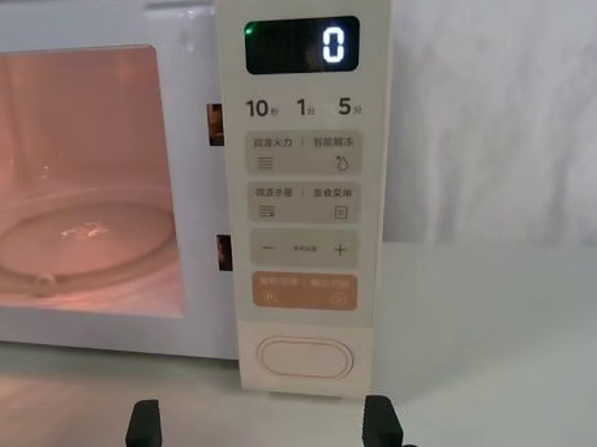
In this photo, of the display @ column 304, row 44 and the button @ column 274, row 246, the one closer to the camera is the display.
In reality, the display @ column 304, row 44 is 2 cm wide.
